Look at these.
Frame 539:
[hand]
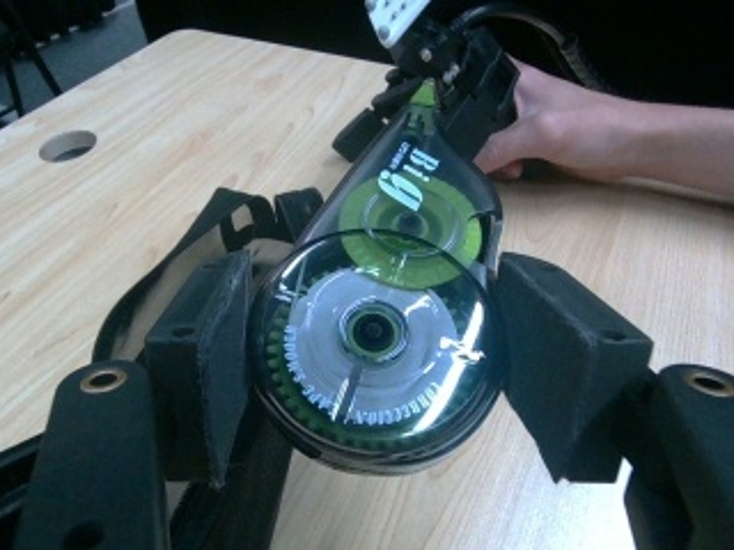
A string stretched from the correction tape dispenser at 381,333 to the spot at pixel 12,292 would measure 31.2 centimetres.
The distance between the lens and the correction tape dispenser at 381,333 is 9.5 centimetres.
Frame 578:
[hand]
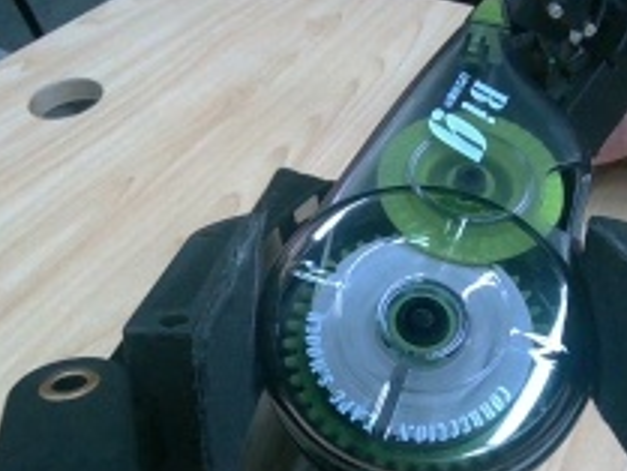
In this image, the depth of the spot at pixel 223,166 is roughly 39.3 centimetres.
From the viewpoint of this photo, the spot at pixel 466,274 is 9.6 centimetres away.
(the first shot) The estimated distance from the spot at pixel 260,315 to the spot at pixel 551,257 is 26.8 centimetres.
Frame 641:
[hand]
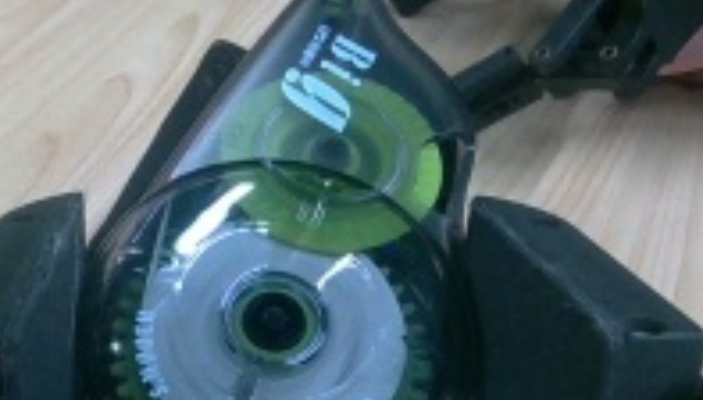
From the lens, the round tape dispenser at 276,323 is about 9.4 centimetres away.
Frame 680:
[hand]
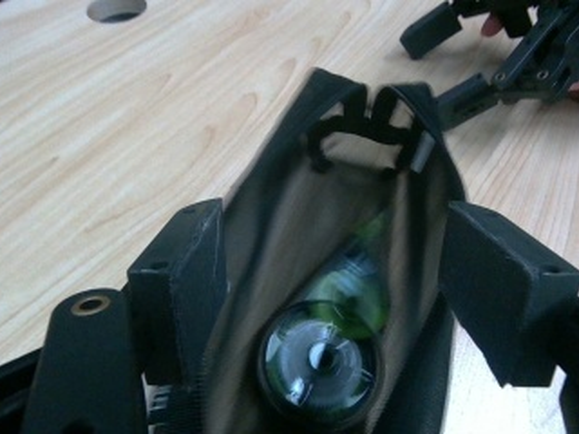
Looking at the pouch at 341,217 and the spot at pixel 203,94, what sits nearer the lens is the pouch at 341,217.
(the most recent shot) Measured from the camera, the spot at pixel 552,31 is 20.5 centimetres away.
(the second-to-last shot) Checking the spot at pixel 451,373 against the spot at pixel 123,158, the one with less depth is the spot at pixel 451,373.
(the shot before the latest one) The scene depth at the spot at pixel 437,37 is 34.8 centimetres.
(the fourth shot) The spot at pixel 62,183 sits 22.9 centimetres from the camera.
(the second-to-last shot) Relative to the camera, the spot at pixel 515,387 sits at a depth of 9.4 centimetres.
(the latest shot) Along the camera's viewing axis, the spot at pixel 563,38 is 19.2 centimetres out.
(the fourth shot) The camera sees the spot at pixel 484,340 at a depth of 8.2 centimetres.
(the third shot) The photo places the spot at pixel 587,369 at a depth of 8.1 centimetres.
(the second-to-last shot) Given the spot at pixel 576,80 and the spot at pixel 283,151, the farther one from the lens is the spot at pixel 576,80.
